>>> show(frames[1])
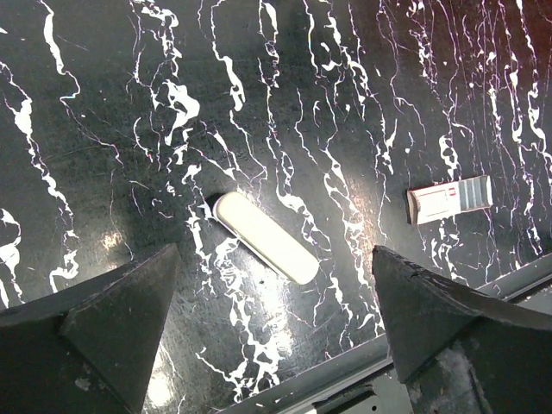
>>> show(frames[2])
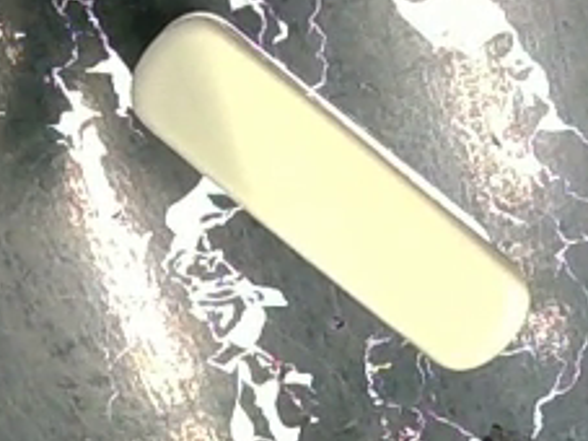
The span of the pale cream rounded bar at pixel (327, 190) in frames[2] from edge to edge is 1.2 inches.
